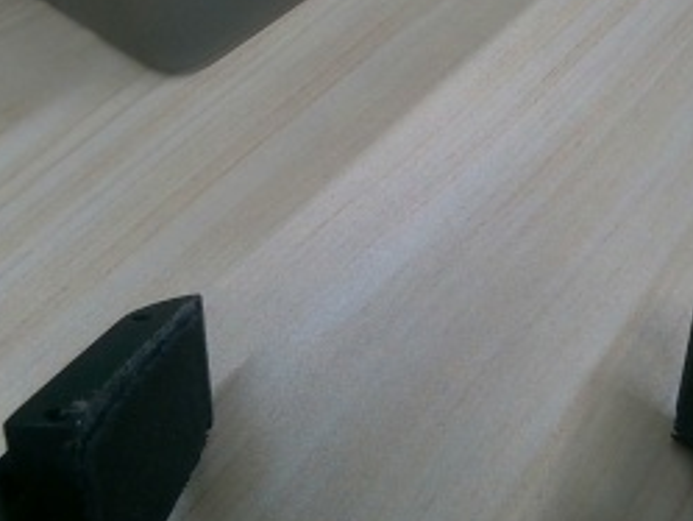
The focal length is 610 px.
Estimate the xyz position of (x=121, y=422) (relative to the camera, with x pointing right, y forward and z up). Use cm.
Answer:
(-2.4, 6.7, -1.8)

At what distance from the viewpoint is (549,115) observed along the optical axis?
13.6cm

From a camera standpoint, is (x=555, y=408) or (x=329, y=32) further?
(x=329, y=32)

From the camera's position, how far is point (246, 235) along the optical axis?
12.4 centimetres

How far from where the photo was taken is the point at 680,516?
9.1 centimetres

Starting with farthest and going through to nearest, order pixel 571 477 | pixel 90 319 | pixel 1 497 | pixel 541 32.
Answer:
pixel 541 32 > pixel 90 319 > pixel 571 477 > pixel 1 497

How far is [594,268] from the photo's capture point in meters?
0.12

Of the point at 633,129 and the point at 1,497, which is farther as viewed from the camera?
the point at 633,129

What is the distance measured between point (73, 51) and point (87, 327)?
7.7cm

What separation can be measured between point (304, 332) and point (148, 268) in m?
0.03

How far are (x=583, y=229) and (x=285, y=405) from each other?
68mm

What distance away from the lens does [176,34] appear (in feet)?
0.45

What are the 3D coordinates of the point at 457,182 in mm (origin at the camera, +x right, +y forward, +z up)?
(24, 128, 16)

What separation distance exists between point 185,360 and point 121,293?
0.04m

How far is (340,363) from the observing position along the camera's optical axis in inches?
4.28

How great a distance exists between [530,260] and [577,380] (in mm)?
25

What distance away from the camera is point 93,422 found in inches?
2.44

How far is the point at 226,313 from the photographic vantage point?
0.379 ft

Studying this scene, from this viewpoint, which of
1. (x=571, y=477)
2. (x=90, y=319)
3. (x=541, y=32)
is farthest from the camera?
(x=541, y=32)

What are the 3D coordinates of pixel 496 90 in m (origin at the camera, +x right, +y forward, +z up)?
(0.035, 0.141, 0.040)

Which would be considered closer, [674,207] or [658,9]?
[674,207]

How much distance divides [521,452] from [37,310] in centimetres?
9.3

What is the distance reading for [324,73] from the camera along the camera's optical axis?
0.481ft
